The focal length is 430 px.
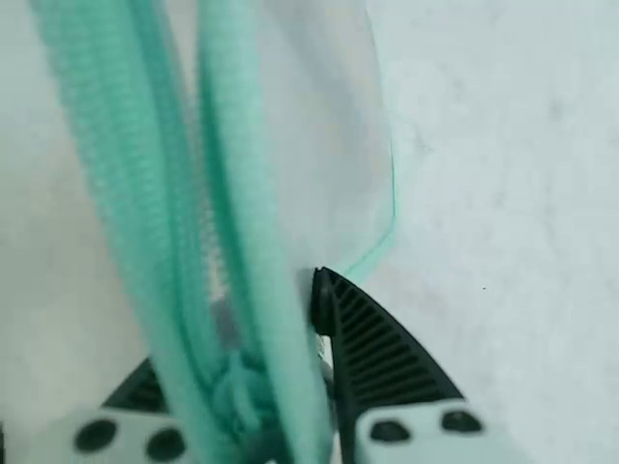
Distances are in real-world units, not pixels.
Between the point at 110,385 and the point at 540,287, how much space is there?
26.6 centimetres

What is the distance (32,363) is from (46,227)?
9.2 cm

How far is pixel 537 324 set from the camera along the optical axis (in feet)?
0.772

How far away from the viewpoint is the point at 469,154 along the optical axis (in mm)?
238

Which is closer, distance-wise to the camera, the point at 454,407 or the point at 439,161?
the point at 454,407

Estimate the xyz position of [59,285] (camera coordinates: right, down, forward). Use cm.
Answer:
(-16.6, 3.4, 28.1)

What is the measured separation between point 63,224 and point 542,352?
293 mm

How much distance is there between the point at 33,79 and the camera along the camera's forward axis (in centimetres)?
27.5

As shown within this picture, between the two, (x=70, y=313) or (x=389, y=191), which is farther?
(x=70, y=313)

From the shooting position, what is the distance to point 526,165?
9.19 inches

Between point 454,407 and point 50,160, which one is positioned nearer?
point 454,407

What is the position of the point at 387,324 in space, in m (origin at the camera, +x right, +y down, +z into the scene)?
(0.014, 0.018, 0.086)

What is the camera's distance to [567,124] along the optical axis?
230 millimetres

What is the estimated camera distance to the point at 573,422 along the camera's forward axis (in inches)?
9.29

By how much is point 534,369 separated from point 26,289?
313 mm

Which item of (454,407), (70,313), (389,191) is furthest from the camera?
(70,313)

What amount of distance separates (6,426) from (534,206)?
1.199ft

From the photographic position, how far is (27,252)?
0.927 ft

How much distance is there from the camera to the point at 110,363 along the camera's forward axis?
28.1 cm

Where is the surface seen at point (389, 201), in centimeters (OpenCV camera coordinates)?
(3.3, -1.5, 20.6)

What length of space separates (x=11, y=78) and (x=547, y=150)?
32.6 centimetres

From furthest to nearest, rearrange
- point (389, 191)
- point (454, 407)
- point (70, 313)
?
point (70, 313) > point (389, 191) > point (454, 407)

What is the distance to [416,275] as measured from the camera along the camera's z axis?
0.244 m
